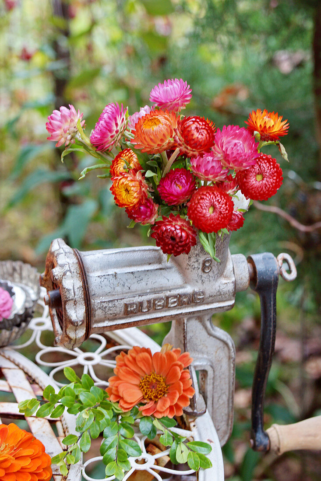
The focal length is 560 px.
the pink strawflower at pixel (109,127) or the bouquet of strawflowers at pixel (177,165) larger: The bouquet of strawflowers.
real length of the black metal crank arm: 185 millimeters.
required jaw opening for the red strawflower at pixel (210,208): 34 millimeters.
